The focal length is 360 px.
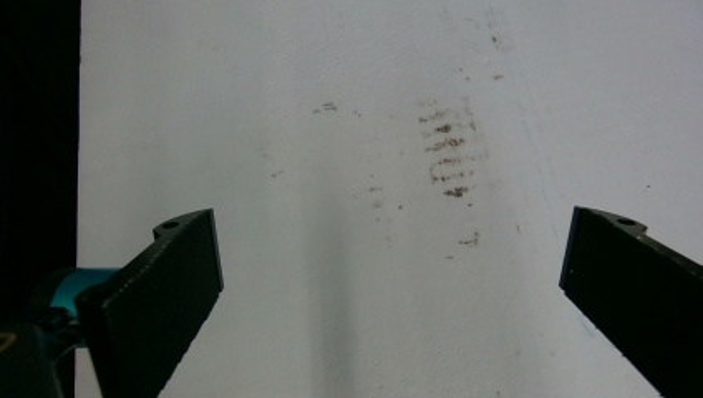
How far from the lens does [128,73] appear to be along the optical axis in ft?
0.802

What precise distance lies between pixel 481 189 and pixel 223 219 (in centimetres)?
17.1

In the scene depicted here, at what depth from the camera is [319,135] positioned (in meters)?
0.243

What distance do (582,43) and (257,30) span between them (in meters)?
0.247

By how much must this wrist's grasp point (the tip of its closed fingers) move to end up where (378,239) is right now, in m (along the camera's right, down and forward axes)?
(0.009, 0.020, 0.118)

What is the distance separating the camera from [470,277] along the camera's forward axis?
0.751ft

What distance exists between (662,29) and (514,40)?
0.126 meters

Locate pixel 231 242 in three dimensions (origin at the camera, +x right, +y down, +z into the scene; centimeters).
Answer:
(-7.4, 2.8, 22.3)

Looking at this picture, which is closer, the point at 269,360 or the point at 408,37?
the point at 269,360

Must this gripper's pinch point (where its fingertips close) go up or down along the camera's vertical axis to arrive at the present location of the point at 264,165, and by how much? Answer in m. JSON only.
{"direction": "up", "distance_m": 0.028}

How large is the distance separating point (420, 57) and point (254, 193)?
0.504ft

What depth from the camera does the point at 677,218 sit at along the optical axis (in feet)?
0.821

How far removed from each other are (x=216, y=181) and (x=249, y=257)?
0.178ft

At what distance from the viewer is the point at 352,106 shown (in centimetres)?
25.0

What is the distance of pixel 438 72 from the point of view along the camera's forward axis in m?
0.261

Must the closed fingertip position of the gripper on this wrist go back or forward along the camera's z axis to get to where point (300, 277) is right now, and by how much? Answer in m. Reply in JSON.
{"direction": "forward", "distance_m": 0.109}

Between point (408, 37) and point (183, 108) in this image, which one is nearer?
point (183, 108)

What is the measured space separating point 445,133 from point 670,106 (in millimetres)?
179

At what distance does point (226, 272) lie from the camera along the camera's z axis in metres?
0.219

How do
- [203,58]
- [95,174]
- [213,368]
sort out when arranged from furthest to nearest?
[203,58], [95,174], [213,368]

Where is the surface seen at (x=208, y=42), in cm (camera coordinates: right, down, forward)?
(-10.1, -11.0, 25.3)

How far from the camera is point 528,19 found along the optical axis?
0.911 feet

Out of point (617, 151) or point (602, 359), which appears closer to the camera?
point (602, 359)

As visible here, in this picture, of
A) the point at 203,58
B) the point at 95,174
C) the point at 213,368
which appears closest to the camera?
the point at 213,368

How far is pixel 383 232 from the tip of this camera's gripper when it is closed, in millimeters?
121

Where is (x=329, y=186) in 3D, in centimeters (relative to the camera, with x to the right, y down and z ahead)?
(-1.4, -0.8, 23.6)

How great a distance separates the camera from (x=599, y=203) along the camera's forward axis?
0.248 metres
